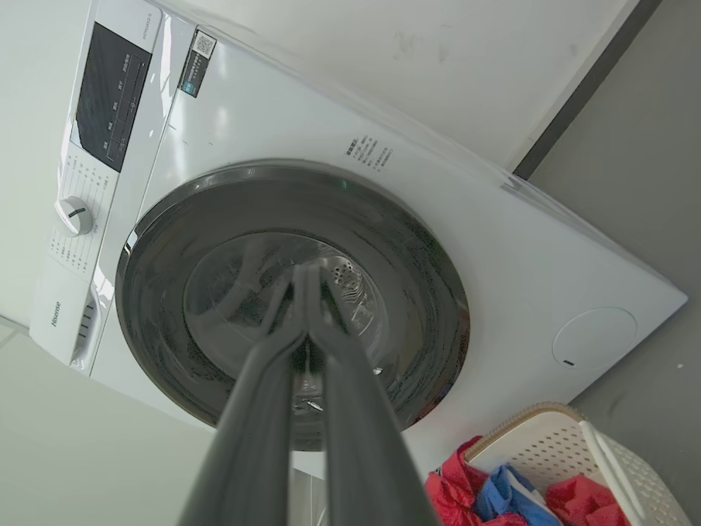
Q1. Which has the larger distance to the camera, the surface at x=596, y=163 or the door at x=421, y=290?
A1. My answer is the surface at x=596, y=163.

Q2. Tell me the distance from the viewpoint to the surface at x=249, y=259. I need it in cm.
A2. The camera is 52.3 centimetres from the surface at x=249, y=259.

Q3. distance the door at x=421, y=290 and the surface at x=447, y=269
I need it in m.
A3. My estimate is 0.043 metres.

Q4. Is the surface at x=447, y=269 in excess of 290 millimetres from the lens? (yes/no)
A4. Yes

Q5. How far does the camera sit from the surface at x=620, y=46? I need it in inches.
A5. About 36.1 inches from the camera.

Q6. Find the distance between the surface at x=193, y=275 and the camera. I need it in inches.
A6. Its depth is about 20.4 inches.

